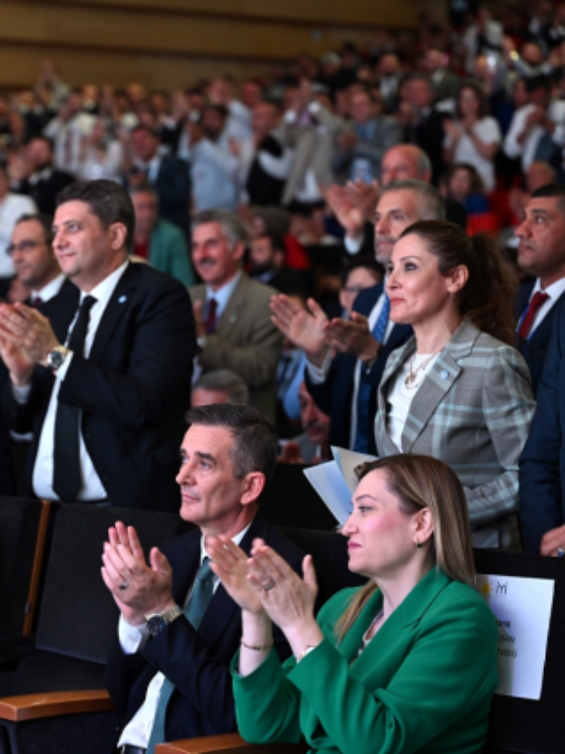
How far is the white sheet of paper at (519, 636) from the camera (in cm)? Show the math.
Edge pixels: (516, 576), (506, 695)
True span ~ 20.7 cm
Span in the image = sqrt((516 - 506)**2 + (695 - 576)**2) = 119 px
Focal length ~ 2560 px
Distance = focal length * true span / span in the image = 2560 * 20.7 / 119 = 445.3 cm
